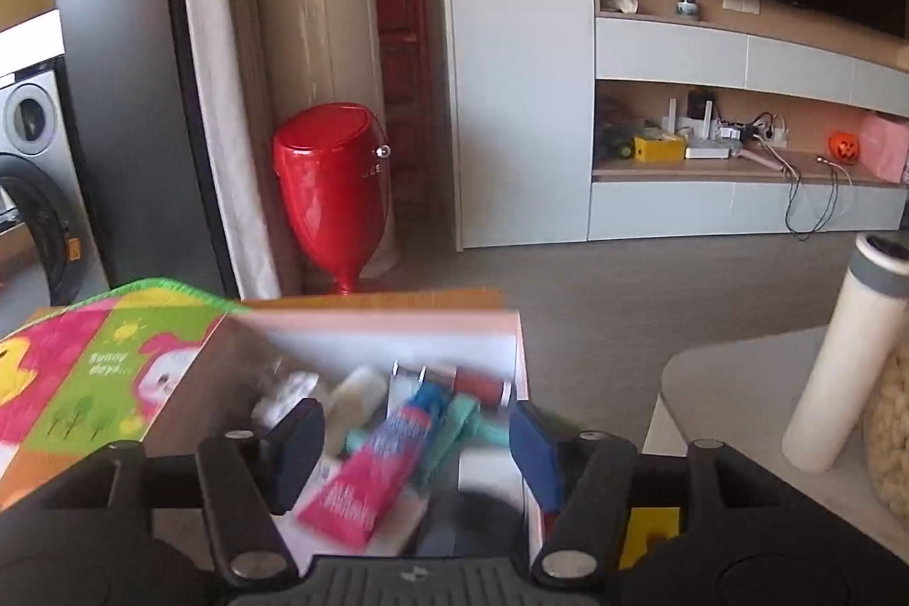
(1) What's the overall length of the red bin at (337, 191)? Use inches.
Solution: 16.4 inches
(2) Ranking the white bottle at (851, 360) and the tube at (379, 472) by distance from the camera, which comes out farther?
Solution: The white bottle
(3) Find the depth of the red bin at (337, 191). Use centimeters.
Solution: 114.3 centimeters
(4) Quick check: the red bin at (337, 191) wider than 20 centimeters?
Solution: Yep
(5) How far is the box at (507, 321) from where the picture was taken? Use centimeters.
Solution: 31.8 centimeters
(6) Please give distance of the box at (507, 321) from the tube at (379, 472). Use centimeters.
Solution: 12.6 centimeters
